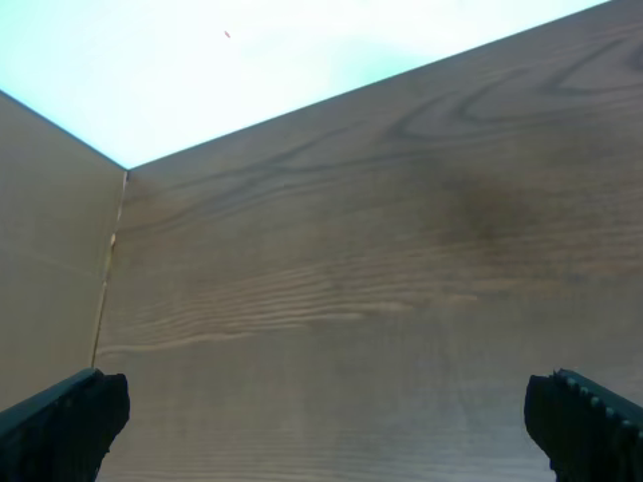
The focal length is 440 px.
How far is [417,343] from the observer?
0.49 m

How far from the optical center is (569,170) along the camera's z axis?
0.48m

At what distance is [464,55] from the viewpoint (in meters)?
0.61

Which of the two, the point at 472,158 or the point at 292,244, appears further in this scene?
the point at 292,244

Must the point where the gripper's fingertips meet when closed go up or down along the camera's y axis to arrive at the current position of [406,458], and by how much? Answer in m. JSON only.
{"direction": "down", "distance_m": 0.193}

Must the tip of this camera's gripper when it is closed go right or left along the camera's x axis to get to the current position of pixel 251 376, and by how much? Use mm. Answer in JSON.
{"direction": "left", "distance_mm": 91}

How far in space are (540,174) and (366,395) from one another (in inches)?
12.74

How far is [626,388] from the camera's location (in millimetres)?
391

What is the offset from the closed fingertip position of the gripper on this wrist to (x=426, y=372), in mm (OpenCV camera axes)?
(114, 110, 377)

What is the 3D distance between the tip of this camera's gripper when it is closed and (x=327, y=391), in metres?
0.44

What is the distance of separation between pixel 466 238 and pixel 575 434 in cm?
44.3

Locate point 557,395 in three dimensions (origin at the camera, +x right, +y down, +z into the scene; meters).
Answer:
(0.050, 0.032, 0.089)

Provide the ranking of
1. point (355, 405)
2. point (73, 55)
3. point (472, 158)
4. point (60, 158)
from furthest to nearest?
1. point (60, 158)
2. point (73, 55)
3. point (472, 158)
4. point (355, 405)

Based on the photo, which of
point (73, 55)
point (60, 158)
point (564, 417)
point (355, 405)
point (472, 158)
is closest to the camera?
point (564, 417)

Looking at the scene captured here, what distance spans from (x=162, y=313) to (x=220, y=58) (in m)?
0.39

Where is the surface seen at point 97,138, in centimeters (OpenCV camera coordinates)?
(-38.8, -17.7, 75.8)

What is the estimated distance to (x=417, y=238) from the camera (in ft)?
1.75

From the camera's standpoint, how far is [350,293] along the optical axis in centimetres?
54.6

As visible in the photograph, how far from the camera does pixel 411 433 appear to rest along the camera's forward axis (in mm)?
457

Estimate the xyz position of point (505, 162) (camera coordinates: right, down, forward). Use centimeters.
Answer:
(22.3, -9.5, 52.1)

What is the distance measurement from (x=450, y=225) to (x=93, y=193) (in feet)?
1.98

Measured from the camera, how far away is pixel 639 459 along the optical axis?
6.7 centimetres

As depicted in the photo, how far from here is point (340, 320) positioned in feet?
1.77

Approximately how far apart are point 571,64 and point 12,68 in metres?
0.75

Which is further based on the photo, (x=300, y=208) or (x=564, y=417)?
(x=300, y=208)

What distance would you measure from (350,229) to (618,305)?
12.23 inches

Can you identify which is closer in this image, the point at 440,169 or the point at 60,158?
the point at 440,169
